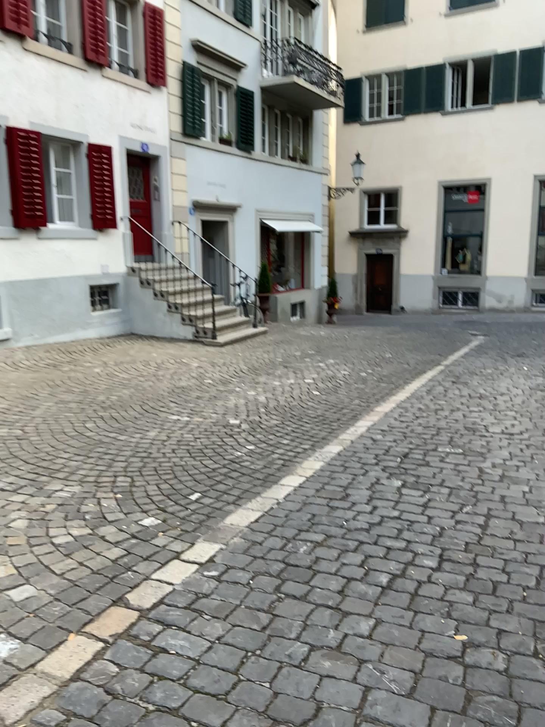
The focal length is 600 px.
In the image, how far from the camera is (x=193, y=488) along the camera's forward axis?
3.59 meters

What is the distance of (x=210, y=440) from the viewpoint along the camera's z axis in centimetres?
458

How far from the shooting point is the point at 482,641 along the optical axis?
211 centimetres

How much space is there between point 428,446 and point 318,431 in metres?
0.90

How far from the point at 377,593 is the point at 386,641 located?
1.04 feet

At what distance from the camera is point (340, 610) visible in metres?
2.30

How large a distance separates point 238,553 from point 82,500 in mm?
1063

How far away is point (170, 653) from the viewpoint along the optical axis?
206 cm

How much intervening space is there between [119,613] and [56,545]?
66cm

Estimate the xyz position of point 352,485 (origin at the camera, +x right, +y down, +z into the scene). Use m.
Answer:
(0.48, 0.76, 3.69)

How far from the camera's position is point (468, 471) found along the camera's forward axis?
3.91m

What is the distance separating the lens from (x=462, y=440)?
4.61 metres

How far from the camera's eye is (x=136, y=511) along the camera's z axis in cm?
322

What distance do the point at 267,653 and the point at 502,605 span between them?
3.14ft

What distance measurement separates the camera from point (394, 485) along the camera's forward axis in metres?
3.66

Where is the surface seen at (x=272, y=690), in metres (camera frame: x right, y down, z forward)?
(0.00, 1.02, 1.87)

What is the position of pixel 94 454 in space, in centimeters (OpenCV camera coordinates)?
(-124, 64, 415)
